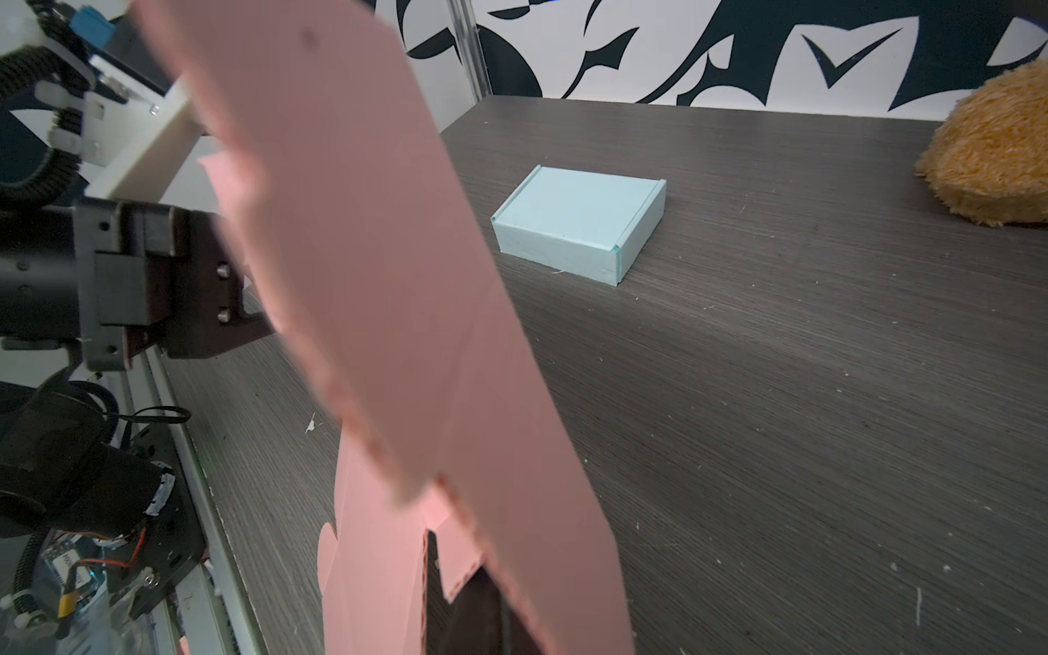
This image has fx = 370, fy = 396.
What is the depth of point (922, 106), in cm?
39.7
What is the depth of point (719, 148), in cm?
43.9
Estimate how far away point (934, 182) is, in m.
0.300
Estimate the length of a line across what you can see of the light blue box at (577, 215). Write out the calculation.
Real span: about 11.5 cm
Opposite edges: (571, 272), (582, 171)
Span in the image = sqrt((582 - 571)^2 + (272 - 171)^2) = 102 px
